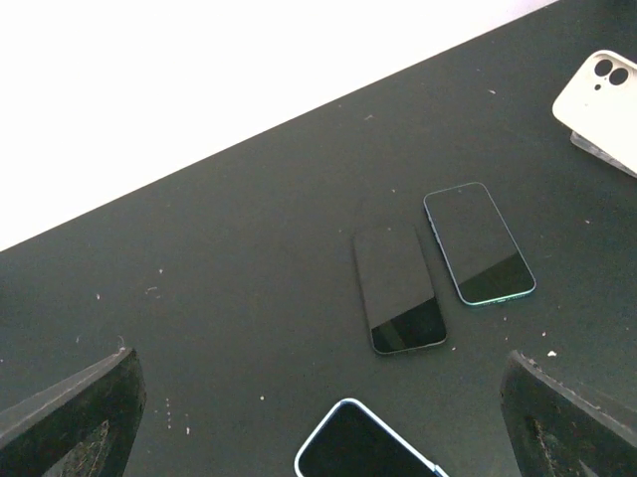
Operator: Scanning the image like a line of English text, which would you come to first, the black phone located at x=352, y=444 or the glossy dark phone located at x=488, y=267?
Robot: the black phone
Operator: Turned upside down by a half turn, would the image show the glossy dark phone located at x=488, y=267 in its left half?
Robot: yes
